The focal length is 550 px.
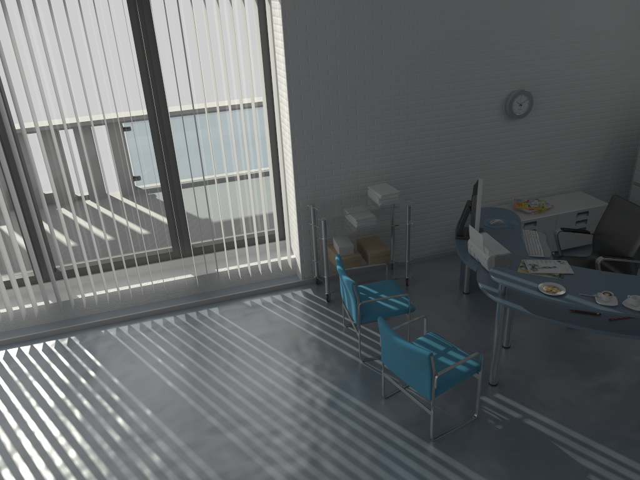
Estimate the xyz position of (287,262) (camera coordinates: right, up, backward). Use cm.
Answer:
(-32, -23, -554)

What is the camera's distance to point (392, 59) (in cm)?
482

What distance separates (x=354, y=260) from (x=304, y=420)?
1.67 m

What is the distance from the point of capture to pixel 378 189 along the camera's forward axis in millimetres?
5011

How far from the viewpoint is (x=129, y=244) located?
5380mm

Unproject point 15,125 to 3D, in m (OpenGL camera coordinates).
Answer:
(-2.57, 0.96, -4.68)

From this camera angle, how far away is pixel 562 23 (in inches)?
204

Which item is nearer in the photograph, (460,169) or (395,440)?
(395,440)

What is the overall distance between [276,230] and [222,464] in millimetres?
2339

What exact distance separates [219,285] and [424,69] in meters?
2.80

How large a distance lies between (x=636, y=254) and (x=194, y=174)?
3.86m

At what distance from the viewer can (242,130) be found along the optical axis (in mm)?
5270

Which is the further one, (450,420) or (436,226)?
(436,226)

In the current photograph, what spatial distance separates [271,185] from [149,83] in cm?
137

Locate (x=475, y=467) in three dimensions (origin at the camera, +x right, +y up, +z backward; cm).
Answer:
(94, -137, -334)

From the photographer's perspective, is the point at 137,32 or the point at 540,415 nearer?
the point at 540,415

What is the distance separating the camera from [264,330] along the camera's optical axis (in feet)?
15.6

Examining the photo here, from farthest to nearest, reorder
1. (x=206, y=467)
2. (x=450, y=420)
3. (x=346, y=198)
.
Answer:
(x=346, y=198) > (x=450, y=420) > (x=206, y=467)

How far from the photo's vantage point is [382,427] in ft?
12.1

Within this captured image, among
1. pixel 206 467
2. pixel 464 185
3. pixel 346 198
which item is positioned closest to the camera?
pixel 206 467

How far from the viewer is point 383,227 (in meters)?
4.96

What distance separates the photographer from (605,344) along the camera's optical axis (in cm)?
435

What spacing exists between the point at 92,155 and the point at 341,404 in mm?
3092
